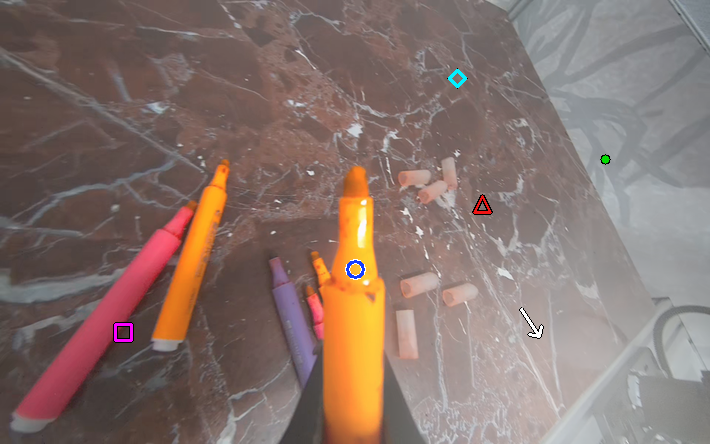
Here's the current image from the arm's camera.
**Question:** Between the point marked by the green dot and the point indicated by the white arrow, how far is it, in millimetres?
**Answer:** about 507 mm

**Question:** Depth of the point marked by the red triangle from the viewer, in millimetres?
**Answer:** about 331 mm

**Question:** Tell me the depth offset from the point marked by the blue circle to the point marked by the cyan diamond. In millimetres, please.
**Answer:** about 356 mm

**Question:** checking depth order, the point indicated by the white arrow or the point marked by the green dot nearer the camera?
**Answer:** the point indicated by the white arrow

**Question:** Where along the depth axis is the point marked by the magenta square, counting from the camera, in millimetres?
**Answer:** about 143 mm

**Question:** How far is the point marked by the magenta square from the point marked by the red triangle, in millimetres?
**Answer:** about 366 mm

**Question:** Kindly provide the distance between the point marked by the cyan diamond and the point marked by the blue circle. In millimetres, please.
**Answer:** about 458 mm

